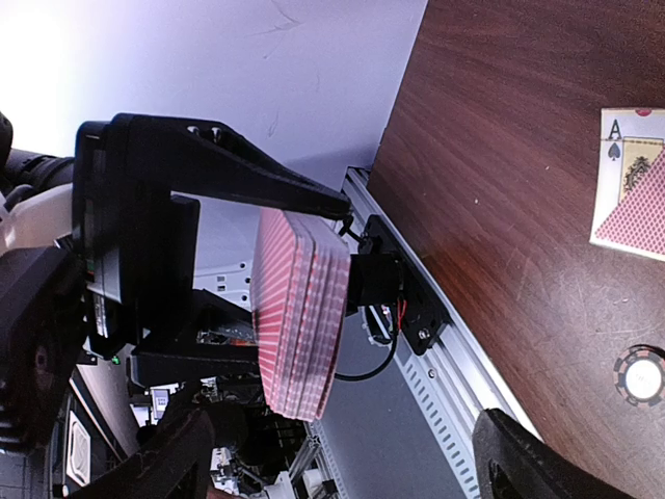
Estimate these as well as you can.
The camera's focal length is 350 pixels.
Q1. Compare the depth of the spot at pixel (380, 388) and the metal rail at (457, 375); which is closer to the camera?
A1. metal rail at (457, 375)

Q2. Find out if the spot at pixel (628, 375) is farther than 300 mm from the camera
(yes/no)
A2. no

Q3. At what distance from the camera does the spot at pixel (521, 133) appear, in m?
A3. 0.266

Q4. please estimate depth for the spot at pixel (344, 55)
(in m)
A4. 0.446

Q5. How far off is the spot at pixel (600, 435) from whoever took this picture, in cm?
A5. 18.4

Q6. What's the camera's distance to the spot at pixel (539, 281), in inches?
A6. 9.9

